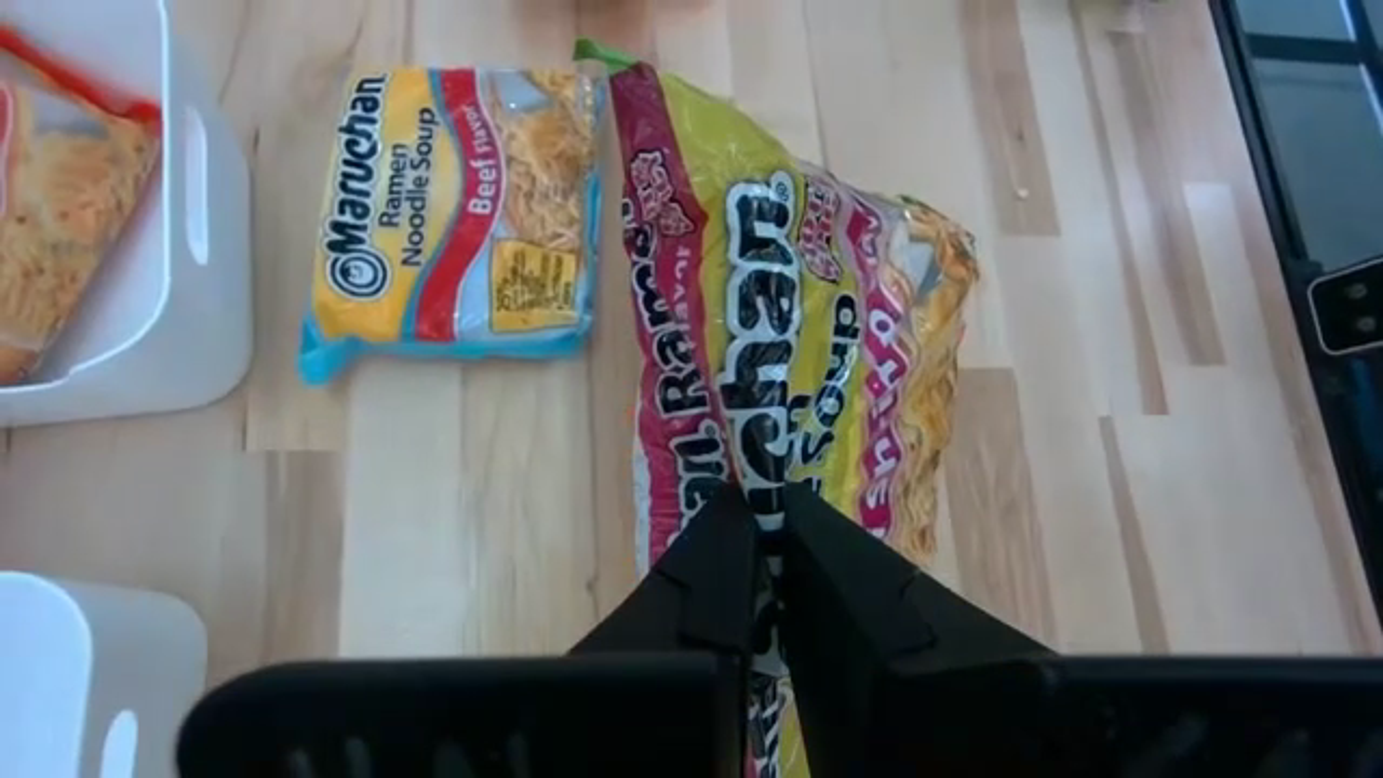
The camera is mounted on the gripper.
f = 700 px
(1) If the blue-accented Maruchan packet at (x=454, y=271) were pushed directly away from the centre of the photo, which way would it move in the image, right or left?
(A) left (B) right
Solution: A
(2) Could the gripper sweep through the whole left half of the photo and hit the blue-accented Maruchan packet at (x=454, y=271)?
(A) no (B) yes
Solution: B
